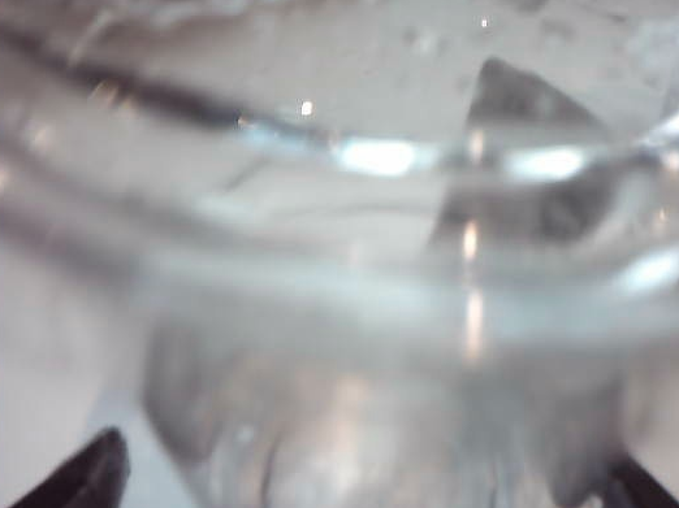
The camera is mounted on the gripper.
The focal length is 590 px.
> How far does the coffee cup at (399, 226) sit from the gripper fingertips?
[a] 28.7 centimetres
[b] 62.7 centimetres
[c] 137.0 centimetres
[d] 13.1 centimetres
d
